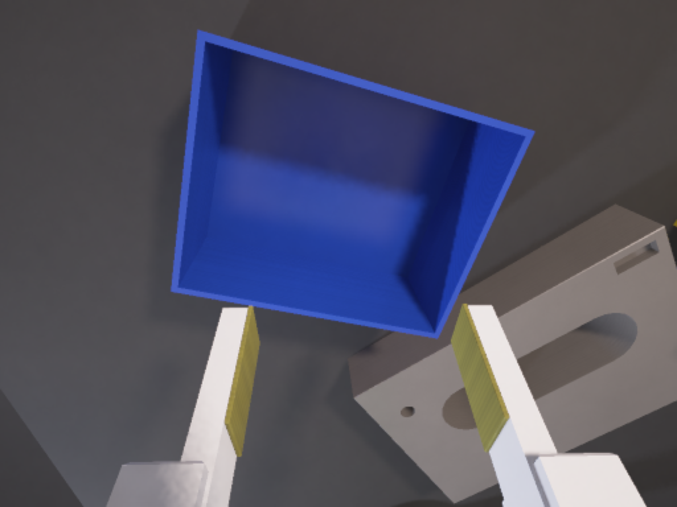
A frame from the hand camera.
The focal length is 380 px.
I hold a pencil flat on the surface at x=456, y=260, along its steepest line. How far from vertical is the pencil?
0°
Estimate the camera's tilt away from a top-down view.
26°
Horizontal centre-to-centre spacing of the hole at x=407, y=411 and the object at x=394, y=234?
15.7 cm
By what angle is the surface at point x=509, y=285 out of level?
90°
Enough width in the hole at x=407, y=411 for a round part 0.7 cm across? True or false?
true
